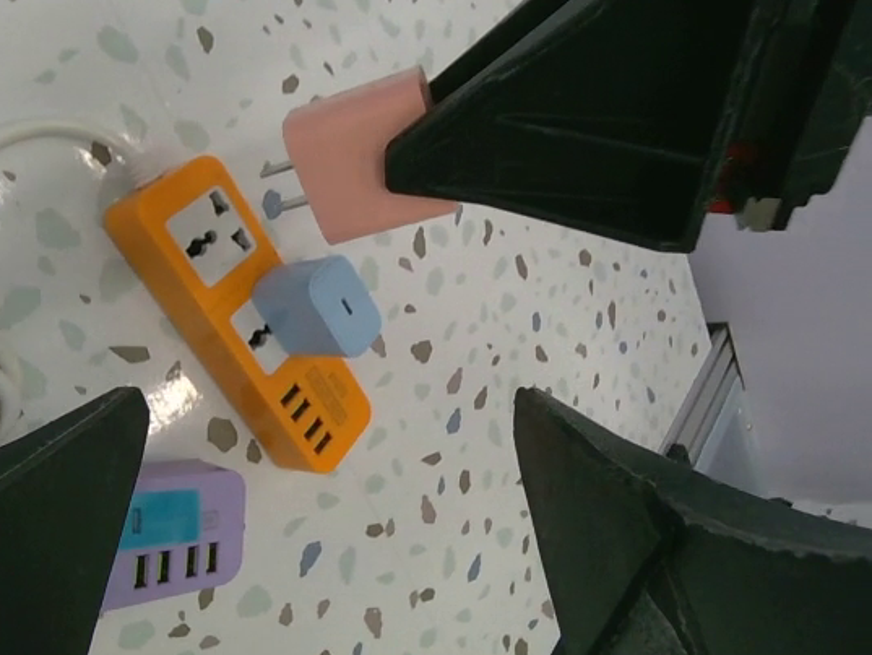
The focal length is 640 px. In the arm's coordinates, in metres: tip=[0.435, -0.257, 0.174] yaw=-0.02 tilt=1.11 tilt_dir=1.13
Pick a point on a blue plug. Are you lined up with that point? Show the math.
Blue plug: at (314, 304)
Where the gripper would land if lowered straight down: (98, 382)
Gap right in the picture ≈ 0.060 m
Gap up in the picture ≈ 0.032 m
Picture right, in the arm's axes = (cos(yaw), sin(yaw)) = (cos(-0.02), sin(-0.02)) = (1.000, -0.020)
Picture up, in the arm's axes = (-sin(yaw), cos(yaw)) = (0.020, 1.000)
Move = gap right × picture right + gap up × picture up = 0.060 × (1.000, -0.020) + 0.032 × (0.020, 1.000) = (0.061, 0.031) m
New position = tip + move = (0.435, -0.257) + (0.061, 0.031) = (0.496, -0.226) m
Distance to move = √(0.061² + 0.031²) = 0.068 m
Lined up (within 0.02 m)? 0.068 ≥ 0.02, so no
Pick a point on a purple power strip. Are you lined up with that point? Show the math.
Purple power strip: at (198, 564)
Where the gripper would land if lowered straight down: (98, 382)
Gap right in the picture ≈ 0.034 m
Gap up in the picture ≈ -0.074 m
Picture right, in the arm's axes = (cos(yaw), sin(yaw)) = (cos(-0.02), sin(-0.02)) = (1.000, -0.020)
Picture up, in the arm's axes = (-sin(yaw), cos(yaw)) = (0.020, 1.000)
Move = gap right × picture right + gap up × picture up = 0.034 × (1.000, -0.020) + (-0.074) × (0.020, 1.000) = (0.033, -0.075) m
New position = tip + move = (0.435, -0.257) + (0.033, -0.075) = (0.468, -0.332) m
Distance to move = √(0.033² + (-0.075)²) = 0.082 m
Lined up (within 0.02 m)? 0.082 ≥ 0.02, so no
